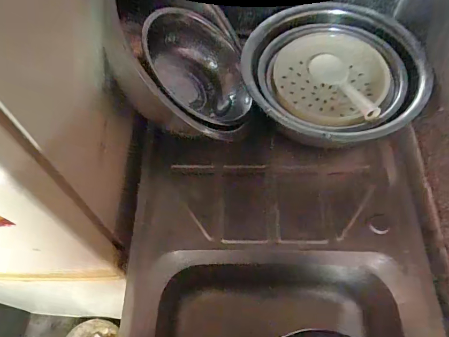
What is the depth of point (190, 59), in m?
0.611
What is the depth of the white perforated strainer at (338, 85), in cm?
66.9
